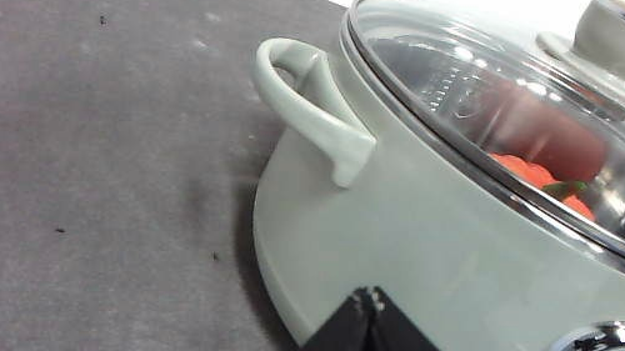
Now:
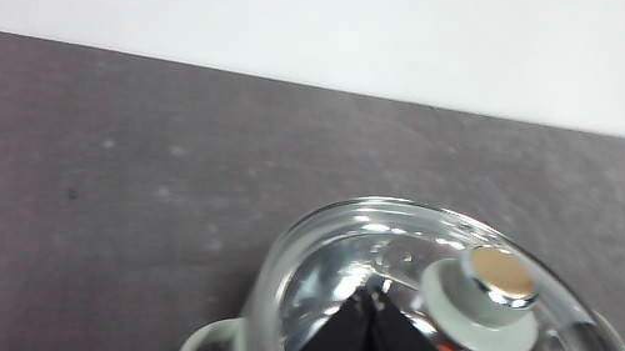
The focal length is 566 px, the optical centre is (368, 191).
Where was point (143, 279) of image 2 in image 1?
[178, 103]
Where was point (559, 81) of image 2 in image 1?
hidden
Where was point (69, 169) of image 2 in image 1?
[99, 2]
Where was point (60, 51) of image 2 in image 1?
out of view
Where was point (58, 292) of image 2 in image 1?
[84, 91]
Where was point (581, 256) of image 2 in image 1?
out of view
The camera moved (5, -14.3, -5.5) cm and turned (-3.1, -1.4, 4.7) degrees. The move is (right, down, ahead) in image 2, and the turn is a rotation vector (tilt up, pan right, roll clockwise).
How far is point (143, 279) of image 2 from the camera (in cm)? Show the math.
In image 1: (178, 103)
Lens distortion: small
With the camera's turn undone = (178, 103) rotated by (3.1, 1.4, -4.7) degrees = (184, 88)
Disparity in y = 88 − 279 = -191 px
Pixels from centre = 88 − 191 = -103 px
Depth = (focal length × move down − pixels from centre × move ahead) / disparity = (566 × (-14.3) − (-103) × (-5.5)) / (-191) = (-8093.8 − 566.5) / (-191) = -8660.3 / (-191) = 45.3 cm
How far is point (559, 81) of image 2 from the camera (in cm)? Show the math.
In image 1: hidden, so can't triangulate
Depth by eye ≈ 99.7 cm
